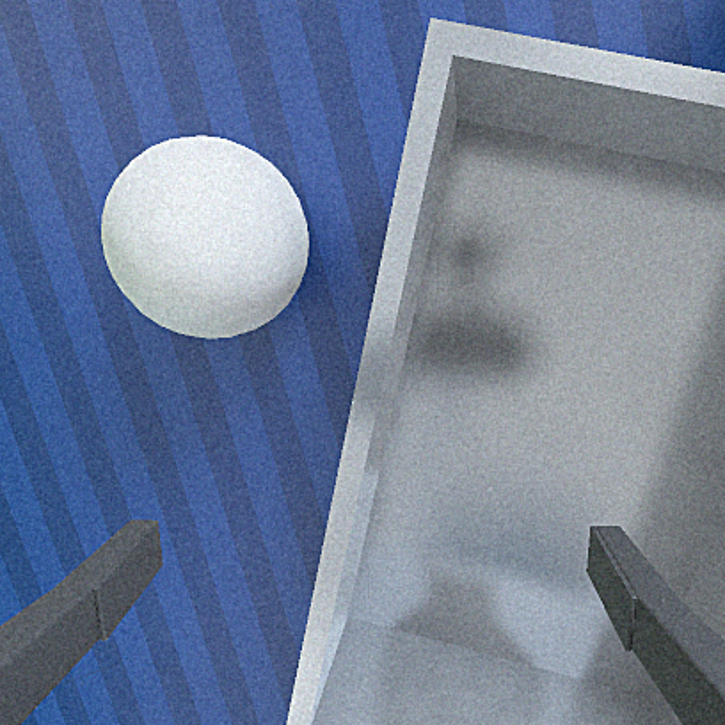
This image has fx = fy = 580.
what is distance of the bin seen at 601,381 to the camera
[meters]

0.216m

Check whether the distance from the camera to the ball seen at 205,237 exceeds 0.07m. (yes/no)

yes

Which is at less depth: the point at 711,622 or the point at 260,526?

the point at 711,622

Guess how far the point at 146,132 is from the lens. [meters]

0.234m

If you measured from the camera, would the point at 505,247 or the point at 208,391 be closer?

the point at 505,247

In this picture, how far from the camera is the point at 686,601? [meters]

0.224m

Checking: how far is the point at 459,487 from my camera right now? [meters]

0.234m

